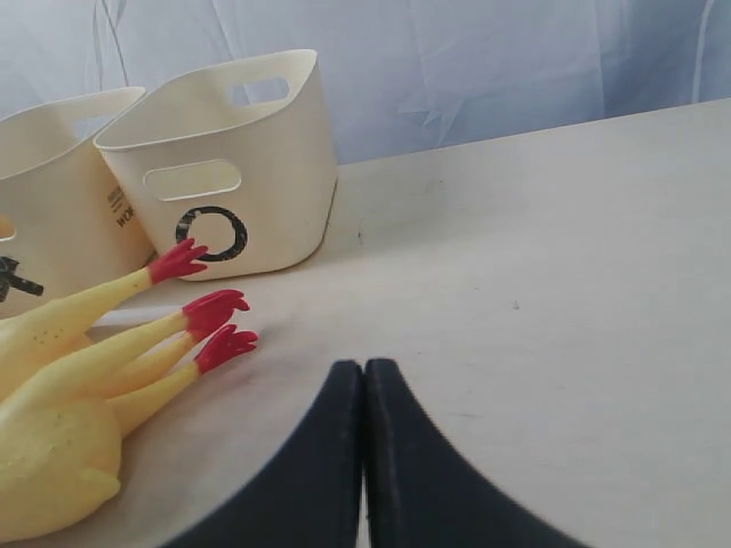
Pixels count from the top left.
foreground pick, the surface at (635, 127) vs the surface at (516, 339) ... surface at (516, 339)
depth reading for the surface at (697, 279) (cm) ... 38.8
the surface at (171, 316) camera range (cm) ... 35.0
